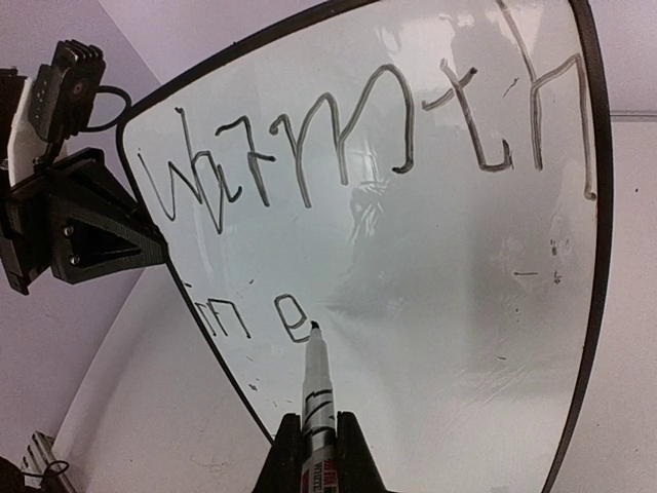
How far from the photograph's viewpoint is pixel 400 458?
0.193 meters

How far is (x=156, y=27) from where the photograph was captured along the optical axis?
562mm

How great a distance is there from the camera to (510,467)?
0.158 m

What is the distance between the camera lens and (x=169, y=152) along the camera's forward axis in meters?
0.151

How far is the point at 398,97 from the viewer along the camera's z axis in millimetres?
100

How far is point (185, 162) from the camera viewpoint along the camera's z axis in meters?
0.150

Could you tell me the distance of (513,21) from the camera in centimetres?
7.3

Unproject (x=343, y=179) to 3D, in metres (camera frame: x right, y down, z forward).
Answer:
(0.008, -0.024, 0.122)

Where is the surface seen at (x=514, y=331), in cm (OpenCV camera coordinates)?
(7.5, 3.2, 11.9)

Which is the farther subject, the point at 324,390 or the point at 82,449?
the point at 82,449

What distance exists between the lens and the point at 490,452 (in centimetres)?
15.9

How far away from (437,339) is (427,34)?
0.113 metres

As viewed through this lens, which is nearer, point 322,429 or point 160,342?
point 322,429

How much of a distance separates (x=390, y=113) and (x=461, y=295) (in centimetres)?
6.9

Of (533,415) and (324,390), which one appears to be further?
(533,415)

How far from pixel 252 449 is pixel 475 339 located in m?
0.288

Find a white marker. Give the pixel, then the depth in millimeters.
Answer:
[315, 385], 112 millimeters

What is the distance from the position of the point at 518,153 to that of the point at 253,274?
0.124m
